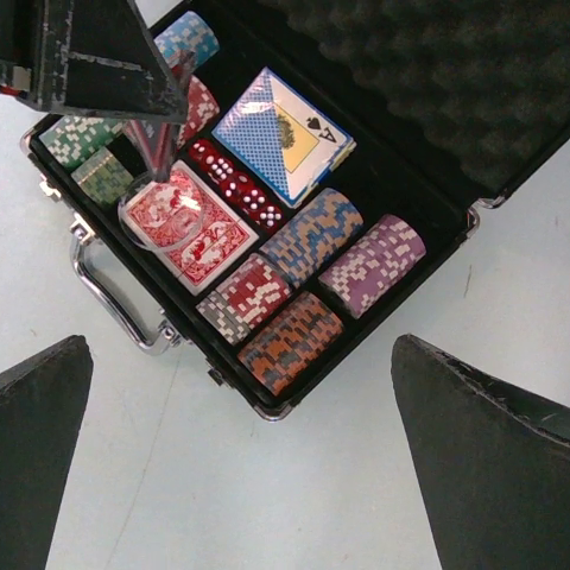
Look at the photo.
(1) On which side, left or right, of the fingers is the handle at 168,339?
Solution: Left
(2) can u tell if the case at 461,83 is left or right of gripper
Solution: Right
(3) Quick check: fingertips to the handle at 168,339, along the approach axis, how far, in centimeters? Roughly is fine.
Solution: Roughly 12cm
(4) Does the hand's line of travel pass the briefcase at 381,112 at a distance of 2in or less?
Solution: No
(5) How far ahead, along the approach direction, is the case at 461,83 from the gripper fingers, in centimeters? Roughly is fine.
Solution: Roughly 22cm
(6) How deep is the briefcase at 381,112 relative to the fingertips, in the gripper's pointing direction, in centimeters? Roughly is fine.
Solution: Roughly 25cm
